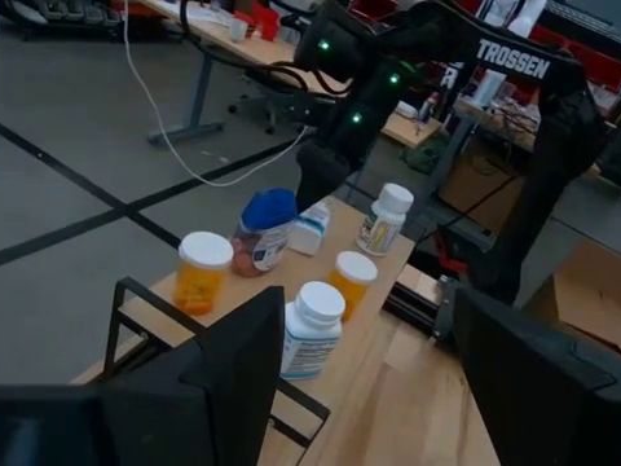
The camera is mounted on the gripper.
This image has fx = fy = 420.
**Question:** Estimate the camera's range to the surface at (x=159, y=131).
**Answer:** The distance between the camera and the surface at (x=159, y=131) comes out to 2.76 m.

**Question:** Depth reading at the surface at (x=130, y=145)?
**Answer:** The estimated depth of the surface at (x=130, y=145) from the camera is 2.61 m.

**Question:** Check: the surface at (x=108, y=55) nearer than 5 m to camera? Return a boolean.
**Answer:** True

**Question:** whats closer to the camera the surface at (x=456, y=165) or the surface at (x=258, y=110)
**Answer:** In the comparison between the surface at (x=456, y=165) and the surface at (x=258, y=110), the closer to the camera is the surface at (x=456, y=165).

**Question:** how far away is the surface at (x=188, y=96) from the camera in this shot
**Answer:** The camera is separated from the surface at (x=188, y=96) by 3.52 m.

**Question:** What's the camera's distance to the surface at (x=304, y=355)?
**Answer:** The surface at (x=304, y=355) lies at roughly 0.35 m from the camera.

**Question:** how far between the surface at (x=304, y=355) and the surface at (x=188, y=96)
**Answer:** Measured point to point, the surface at (x=304, y=355) and the surface at (x=188, y=96) are 3.55 m apart.

